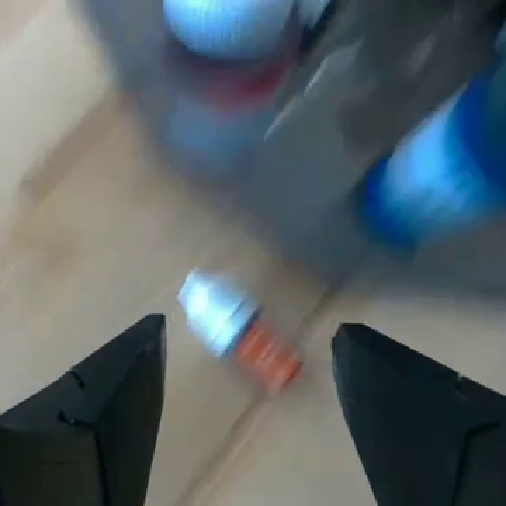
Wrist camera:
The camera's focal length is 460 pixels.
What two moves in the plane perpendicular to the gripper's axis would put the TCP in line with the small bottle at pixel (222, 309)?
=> 0.006 m left / 0.022 m down.
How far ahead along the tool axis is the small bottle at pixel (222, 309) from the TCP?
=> Around 0.058 m.
